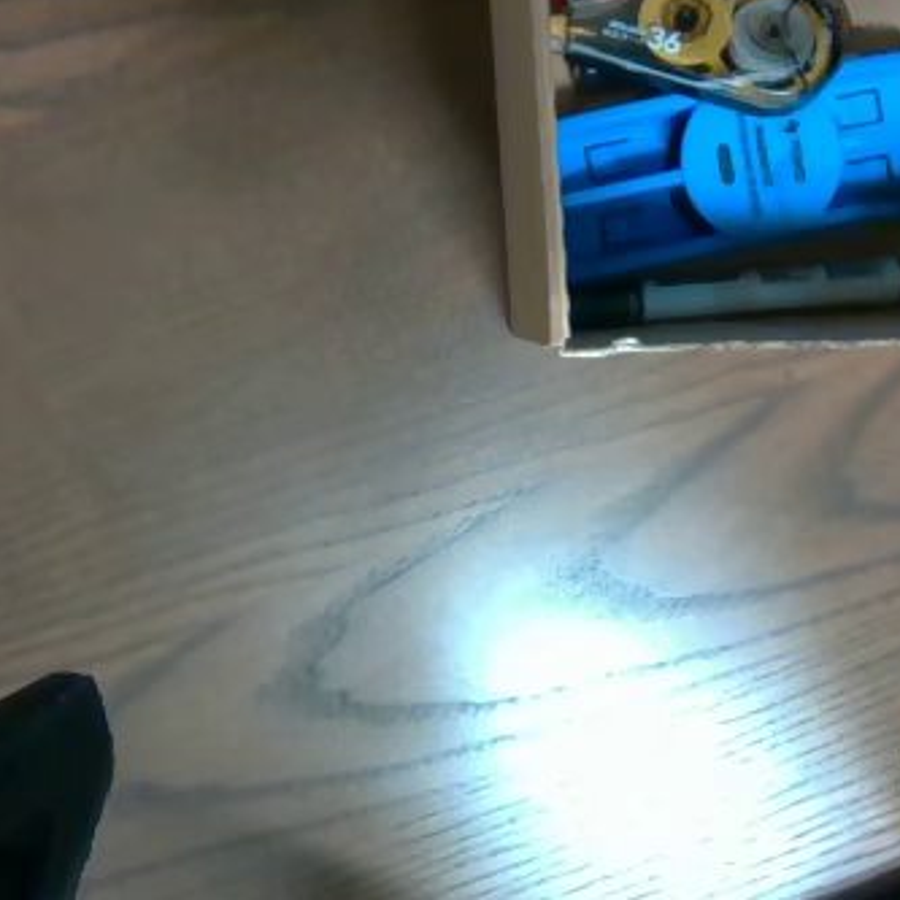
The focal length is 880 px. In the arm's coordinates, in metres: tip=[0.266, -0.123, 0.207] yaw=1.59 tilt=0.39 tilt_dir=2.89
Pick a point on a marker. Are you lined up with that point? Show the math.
Marker: pixel (855, 282)
Spot straight below the gripper: (432, 458)
Gap right in the picture: about 0.144 m
Gap up in the picture: about 0.063 m
Picture right, in the arm's axes = (cos(yaw), sin(yaw)) = (cos(1.59), sin(1.59)) = (-0.019, 1.000)
Picture up, in the arm's axes = (-sin(yaw), cos(yaw)) = (-1.000, -0.019)
Move = gap right * picture right + gap up * picture up = 0.144 * (-0.019, 1.000) + 0.063 * (-1.000, -0.019) = (-0.066, 0.143) m
Goal = tip + move = (0.266, -0.123) + (-0.066, 0.143) = (0.200, 0.020) m
Distance to move = sqrt((-0.066)^2 + 0.143^2) = 0.157 m
Lined up (within 0.02 m)? 0.157 >= 0.02, so no
